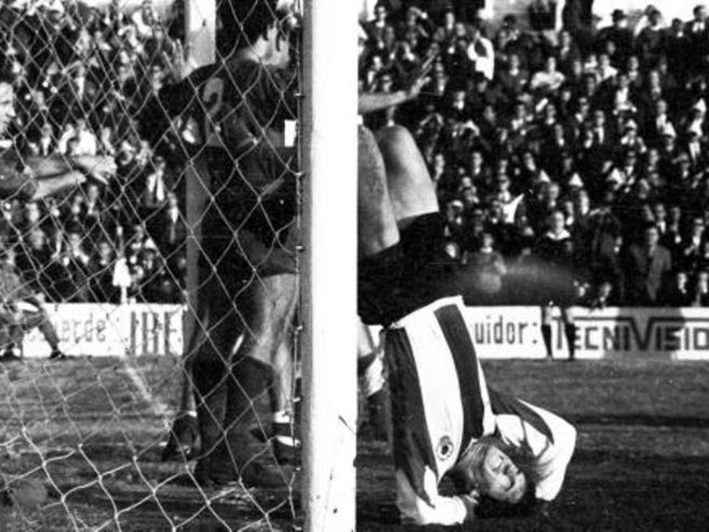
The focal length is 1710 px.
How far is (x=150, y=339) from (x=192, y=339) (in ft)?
9.83

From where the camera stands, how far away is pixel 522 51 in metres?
20.1

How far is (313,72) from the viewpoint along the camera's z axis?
15.9 ft

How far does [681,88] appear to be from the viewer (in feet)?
64.4

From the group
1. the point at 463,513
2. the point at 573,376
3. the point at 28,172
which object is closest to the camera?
the point at 463,513

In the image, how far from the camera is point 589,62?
20.2 meters

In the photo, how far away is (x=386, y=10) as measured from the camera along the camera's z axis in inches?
795

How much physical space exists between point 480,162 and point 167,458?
11.2 meters

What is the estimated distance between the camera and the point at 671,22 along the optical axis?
20934mm

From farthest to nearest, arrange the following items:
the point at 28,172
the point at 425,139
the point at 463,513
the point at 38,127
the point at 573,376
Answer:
the point at 425,139 > the point at 573,376 > the point at 38,127 > the point at 28,172 > the point at 463,513

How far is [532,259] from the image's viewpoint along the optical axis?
18905 mm

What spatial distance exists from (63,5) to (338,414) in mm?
2584

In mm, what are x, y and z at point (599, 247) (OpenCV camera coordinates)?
(2625, -194, 18305)

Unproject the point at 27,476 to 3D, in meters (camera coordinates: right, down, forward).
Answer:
(-1.27, 0.81, 6.62)

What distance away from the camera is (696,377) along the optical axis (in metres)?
15.3

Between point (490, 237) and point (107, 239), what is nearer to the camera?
point (107, 239)

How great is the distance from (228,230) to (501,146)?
11.9m

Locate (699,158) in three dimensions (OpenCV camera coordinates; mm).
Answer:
(3780, -1173, 18653)

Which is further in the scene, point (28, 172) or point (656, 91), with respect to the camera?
point (656, 91)

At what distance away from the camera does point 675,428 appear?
32.7 ft

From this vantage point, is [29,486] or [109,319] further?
[109,319]

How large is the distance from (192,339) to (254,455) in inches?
32.9

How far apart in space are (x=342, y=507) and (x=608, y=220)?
13402 mm
